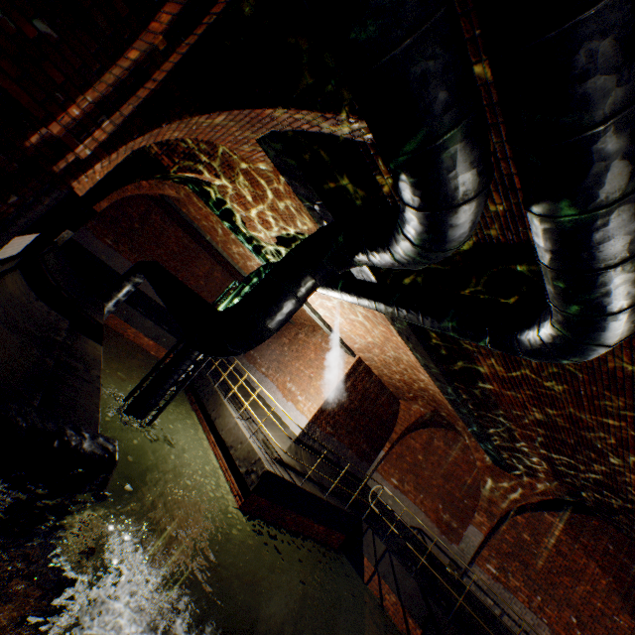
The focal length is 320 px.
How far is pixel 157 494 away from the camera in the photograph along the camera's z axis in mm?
10492

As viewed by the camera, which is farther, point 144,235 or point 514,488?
point 144,235

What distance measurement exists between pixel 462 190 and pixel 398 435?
14043mm

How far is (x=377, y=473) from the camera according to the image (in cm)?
1418

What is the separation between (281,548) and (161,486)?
450 centimetres

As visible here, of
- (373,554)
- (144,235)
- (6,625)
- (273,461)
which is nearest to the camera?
(6,625)

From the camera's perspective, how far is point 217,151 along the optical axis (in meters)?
6.45

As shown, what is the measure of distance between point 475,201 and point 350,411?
11627 millimetres

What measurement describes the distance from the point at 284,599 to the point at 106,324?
501 inches

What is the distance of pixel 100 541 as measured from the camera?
9.09m

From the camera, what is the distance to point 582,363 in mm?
4195

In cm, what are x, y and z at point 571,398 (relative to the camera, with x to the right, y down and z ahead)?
(407, 129, 507)

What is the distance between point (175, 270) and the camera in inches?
680

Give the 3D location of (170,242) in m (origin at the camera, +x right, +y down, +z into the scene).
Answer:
(-7.81, -3.97, 16.83)

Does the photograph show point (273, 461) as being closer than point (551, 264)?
No

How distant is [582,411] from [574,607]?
25.6 feet

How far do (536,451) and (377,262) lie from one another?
26.1 ft

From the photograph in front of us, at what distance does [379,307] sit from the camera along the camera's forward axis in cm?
541

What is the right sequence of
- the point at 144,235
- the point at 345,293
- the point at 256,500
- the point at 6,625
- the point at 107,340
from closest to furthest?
the point at 6,625
the point at 345,293
the point at 256,500
the point at 107,340
the point at 144,235

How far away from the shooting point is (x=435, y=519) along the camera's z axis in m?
11.8

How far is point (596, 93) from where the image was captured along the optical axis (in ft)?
4.83

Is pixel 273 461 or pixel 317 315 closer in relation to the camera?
pixel 273 461

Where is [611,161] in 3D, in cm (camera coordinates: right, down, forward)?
(155, -82, 167)
